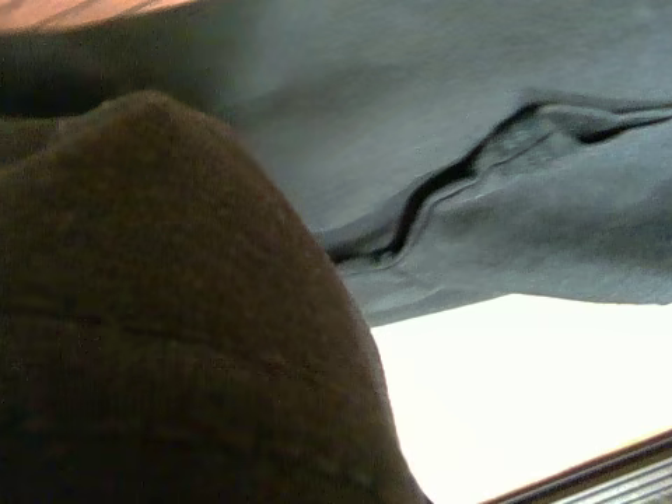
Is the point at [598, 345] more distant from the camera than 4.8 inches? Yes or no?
Yes.
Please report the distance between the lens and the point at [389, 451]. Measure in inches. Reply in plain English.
I'd say 2.5 inches.
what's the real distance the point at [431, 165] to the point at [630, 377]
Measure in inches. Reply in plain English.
Close to 9.8 inches.
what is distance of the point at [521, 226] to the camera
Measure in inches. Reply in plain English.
It's roughly 8.4 inches from the lens.
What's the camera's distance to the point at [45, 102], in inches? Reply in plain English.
About 5.8 inches from the camera.
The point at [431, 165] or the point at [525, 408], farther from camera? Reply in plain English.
The point at [525, 408] is deeper.
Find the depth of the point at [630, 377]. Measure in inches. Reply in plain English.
Around 12.8 inches.
